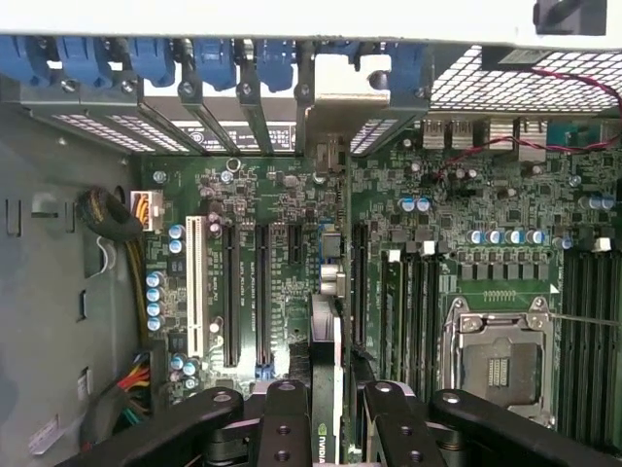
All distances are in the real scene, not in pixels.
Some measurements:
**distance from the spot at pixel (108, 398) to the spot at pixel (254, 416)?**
approximately 131 millimetres

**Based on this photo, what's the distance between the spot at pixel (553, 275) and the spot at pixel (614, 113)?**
approximately 104 millimetres

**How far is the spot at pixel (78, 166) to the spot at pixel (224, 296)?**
approximately 109 millimetres

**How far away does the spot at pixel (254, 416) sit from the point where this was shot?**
approximately 98 millimetres

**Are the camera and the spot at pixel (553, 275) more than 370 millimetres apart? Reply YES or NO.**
NO

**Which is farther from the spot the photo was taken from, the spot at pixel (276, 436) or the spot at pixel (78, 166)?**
the spot at pixel (78, 166)

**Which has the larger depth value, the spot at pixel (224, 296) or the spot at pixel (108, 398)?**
the spot at pixel (224, 296)

